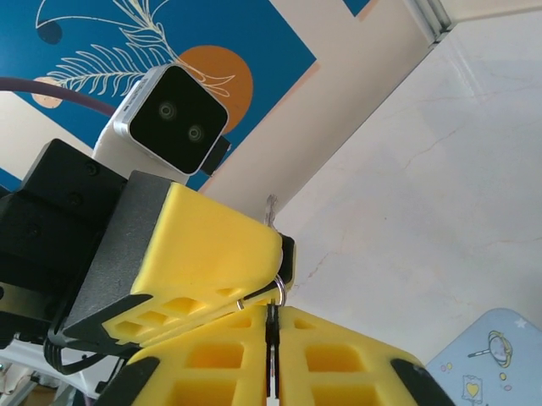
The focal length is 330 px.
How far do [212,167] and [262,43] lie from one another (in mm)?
519

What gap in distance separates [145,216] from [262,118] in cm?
59.6

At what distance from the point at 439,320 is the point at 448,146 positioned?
0.242 m

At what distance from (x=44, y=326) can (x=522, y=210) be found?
39.3cm

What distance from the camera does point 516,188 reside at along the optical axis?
1.129 feet

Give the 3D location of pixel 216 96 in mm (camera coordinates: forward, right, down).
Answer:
(631, -101, -202)

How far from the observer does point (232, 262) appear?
89 mm

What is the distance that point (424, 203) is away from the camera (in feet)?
1.370

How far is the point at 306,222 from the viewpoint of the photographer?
1.891ft

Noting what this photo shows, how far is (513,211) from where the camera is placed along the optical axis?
331mm

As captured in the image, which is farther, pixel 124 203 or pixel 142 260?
pixel 124 203

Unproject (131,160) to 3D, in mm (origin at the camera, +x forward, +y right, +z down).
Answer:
(164, -68, -21)

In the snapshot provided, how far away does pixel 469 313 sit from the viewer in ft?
0.994

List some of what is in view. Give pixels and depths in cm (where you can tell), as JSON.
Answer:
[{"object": "thin pale shackle", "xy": [271, 207]}, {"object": "silvery ring", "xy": [281, 290]}, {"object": "thin key", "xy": [272, 315], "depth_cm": 8.2}]

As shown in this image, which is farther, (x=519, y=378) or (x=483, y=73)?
(x=483, y=73)

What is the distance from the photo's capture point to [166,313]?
9.6cm

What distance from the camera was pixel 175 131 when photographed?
0.529ft

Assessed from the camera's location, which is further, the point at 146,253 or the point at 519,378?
the point at 519,378
